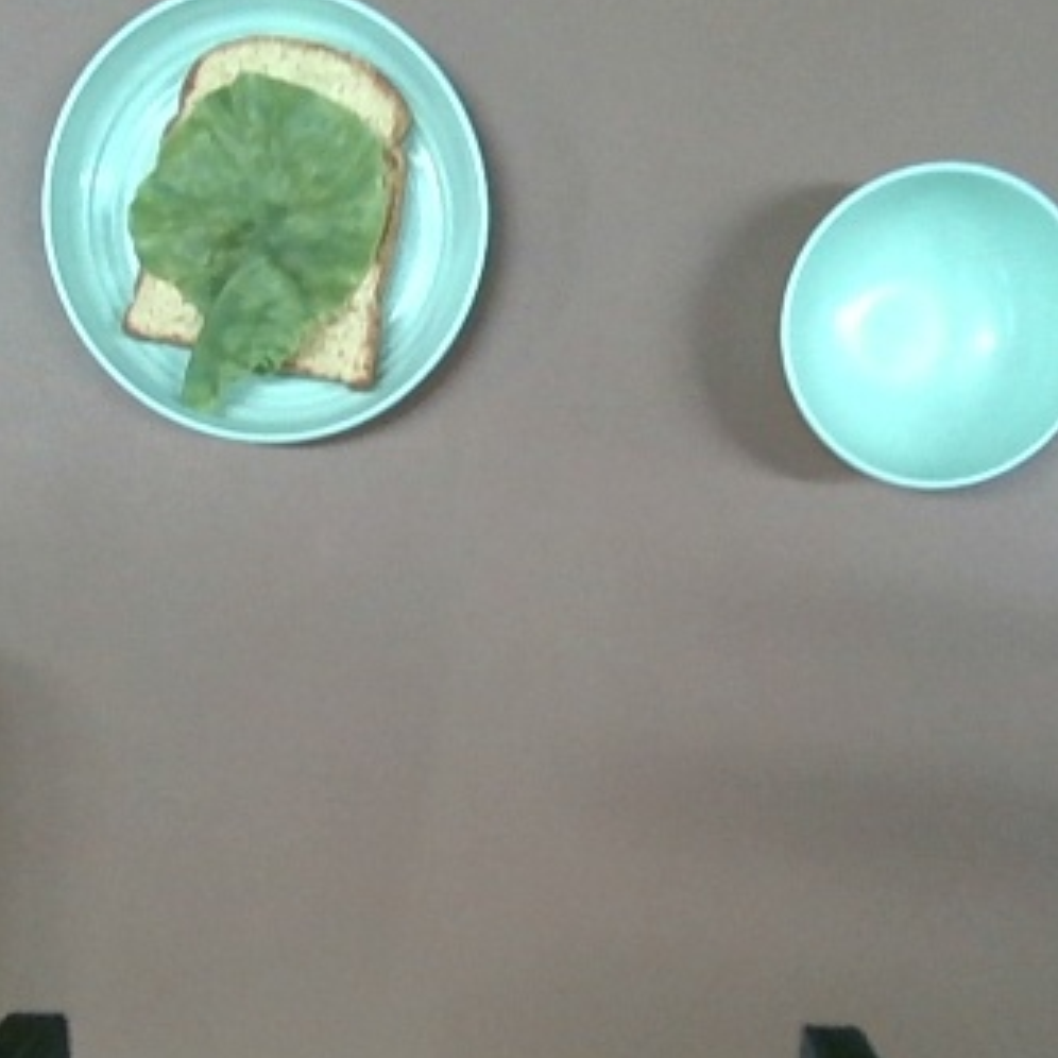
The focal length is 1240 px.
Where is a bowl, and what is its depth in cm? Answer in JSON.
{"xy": [938, 317], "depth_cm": 56.0}
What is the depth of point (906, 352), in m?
0.565
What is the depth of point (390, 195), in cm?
54.3
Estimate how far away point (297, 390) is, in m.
0.572
